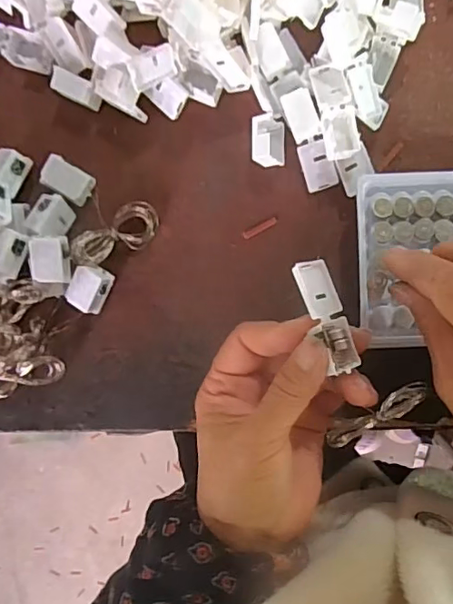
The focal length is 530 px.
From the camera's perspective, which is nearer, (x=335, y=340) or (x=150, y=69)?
(x=335, y=340)

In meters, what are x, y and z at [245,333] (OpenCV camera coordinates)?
(0.011, 0.018, 0.272)

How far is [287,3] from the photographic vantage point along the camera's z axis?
1.057 feet

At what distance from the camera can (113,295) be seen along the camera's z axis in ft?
1.148

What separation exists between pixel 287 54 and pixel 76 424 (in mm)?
262

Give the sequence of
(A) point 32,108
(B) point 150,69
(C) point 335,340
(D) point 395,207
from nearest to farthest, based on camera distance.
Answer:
(C) point 335,340 < (D) point 395,207 < (B) point 150,69 < (A) point 32,108

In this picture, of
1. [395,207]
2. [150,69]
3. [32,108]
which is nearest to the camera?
[395,207]

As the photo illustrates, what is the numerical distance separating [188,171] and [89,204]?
0.213ft

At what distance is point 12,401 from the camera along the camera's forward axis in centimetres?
35.5

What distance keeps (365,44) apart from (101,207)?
0.610 feet

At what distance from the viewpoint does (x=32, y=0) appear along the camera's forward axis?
0.352m

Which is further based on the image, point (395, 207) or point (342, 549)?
point (395, 207)

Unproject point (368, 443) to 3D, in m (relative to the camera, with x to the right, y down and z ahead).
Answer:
(0.227, 0.228, 0.795)

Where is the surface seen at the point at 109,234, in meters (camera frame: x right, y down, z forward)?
(-0.067, -0.036, 0.342)

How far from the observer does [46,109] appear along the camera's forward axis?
1.218 ft

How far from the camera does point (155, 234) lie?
1.143ft

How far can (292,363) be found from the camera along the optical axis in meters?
0.248

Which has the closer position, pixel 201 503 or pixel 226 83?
pixel 201 503

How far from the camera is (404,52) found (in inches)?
13.16

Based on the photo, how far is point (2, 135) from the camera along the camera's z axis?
372mm

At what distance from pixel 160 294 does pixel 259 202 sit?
0.084 m

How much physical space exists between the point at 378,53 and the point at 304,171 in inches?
3.26

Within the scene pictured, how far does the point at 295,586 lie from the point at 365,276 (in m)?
0.171
